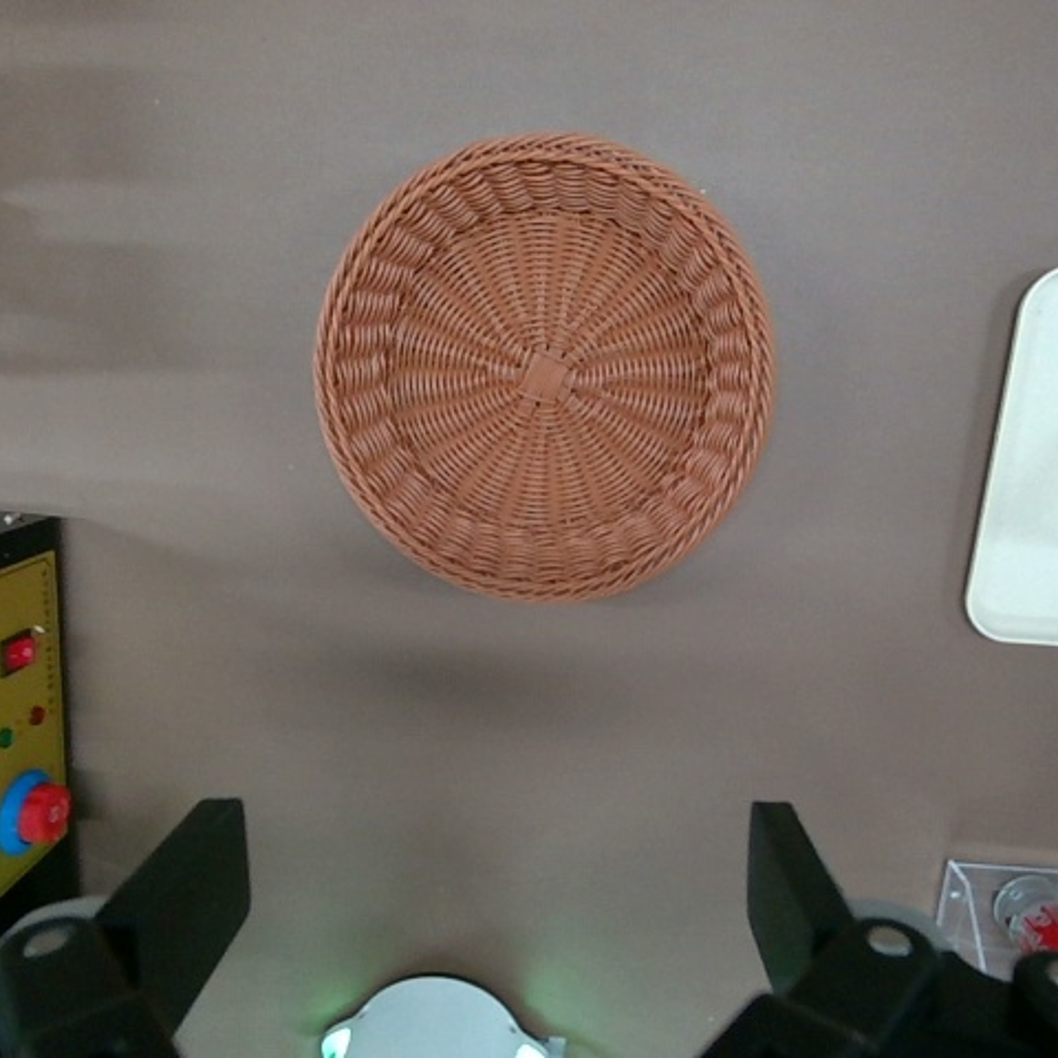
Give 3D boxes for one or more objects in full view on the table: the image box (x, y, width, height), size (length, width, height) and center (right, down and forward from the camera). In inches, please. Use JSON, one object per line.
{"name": "round wicker basket", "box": [315, 134, 459, 466], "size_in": [11.1, 11.1, 2.3], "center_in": [0.4, -3.9, 22.5]}

